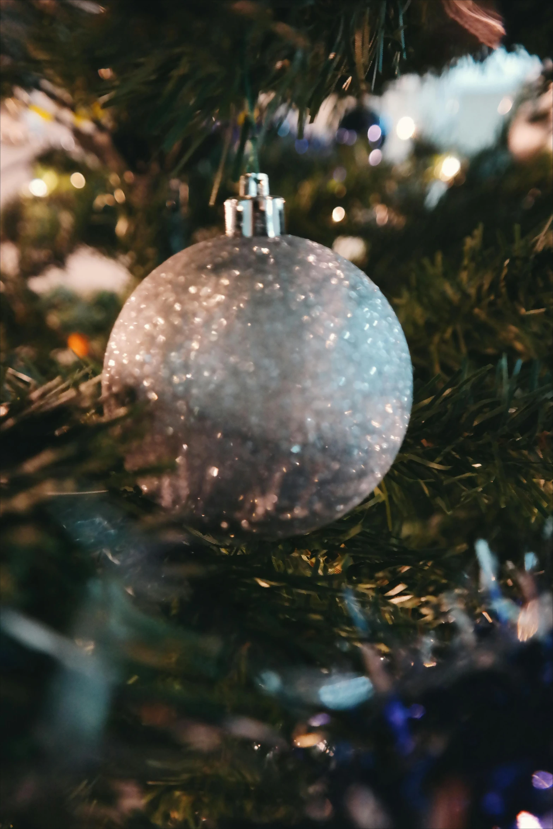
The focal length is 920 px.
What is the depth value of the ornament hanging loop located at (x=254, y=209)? Around 7.4 inches.
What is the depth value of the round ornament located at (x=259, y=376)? Around 6.6 inches.
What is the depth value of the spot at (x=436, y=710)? Around 7.1 inches.
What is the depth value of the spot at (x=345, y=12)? Around 6.9 inches.
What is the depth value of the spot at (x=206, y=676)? Around 5.3 inches.
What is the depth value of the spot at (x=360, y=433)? Around 6.9 inches.
